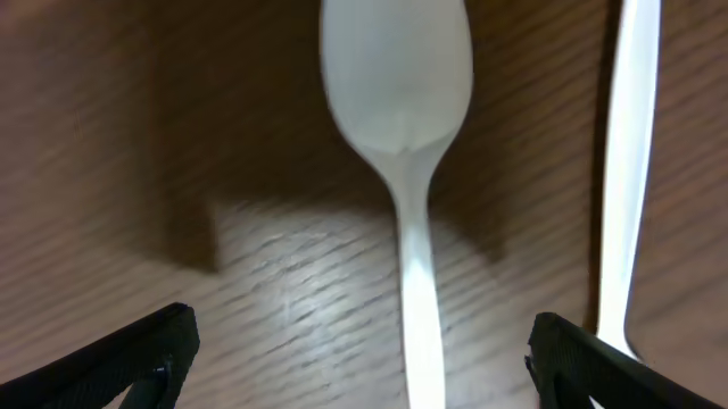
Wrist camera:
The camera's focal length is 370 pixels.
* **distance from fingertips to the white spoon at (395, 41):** 7.7 centimeters
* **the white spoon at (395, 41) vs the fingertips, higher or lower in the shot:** higher
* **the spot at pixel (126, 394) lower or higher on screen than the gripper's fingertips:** lower
